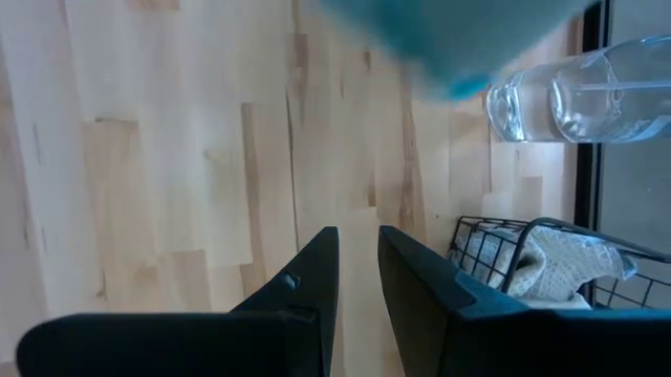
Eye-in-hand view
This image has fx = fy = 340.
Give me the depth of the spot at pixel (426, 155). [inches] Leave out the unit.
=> 14.7
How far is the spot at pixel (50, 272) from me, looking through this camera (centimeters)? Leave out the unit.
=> 29.3
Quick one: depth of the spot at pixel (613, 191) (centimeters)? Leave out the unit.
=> 42.1
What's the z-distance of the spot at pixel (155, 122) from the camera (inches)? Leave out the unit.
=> 11.9
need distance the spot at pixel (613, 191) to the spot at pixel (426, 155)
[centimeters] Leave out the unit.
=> 25.5
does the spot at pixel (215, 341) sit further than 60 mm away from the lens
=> no
